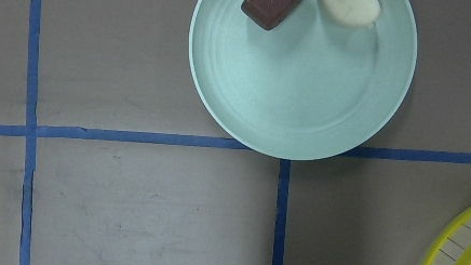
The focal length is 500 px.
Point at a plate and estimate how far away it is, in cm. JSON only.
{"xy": [304, 89], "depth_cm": 46.5}
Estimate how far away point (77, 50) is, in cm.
47.0
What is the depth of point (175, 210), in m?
0.476
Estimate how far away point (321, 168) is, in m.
0.471
